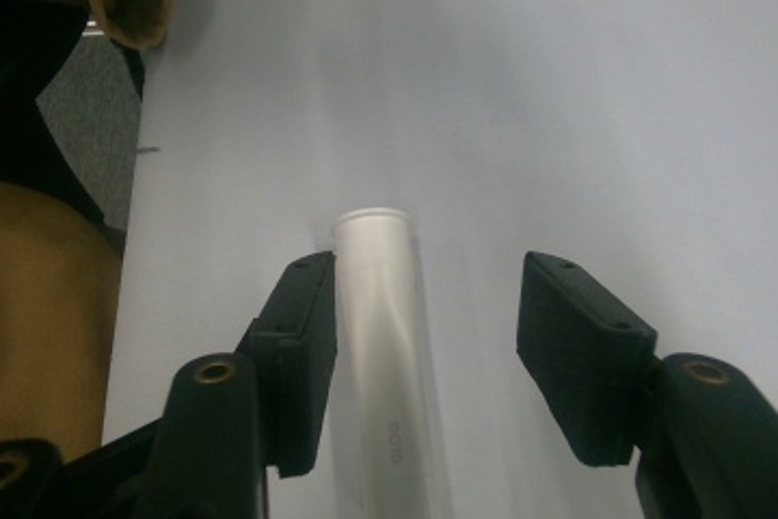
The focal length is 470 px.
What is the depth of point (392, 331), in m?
0.14
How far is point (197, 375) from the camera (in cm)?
6.7
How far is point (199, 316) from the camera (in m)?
0.16
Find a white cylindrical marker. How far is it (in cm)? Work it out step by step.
Pixel: (377, 264)
Endpoints: (353, 369), (418, 361)
Size in pixels = sqrt((418 - 353)^2 + (369 - 361)^2) = 65 px
Real size ≈ 1.9 cm
Depth = focal length * real size / size in pixels = 470 * 1.9 / 65 = 13.7 cm
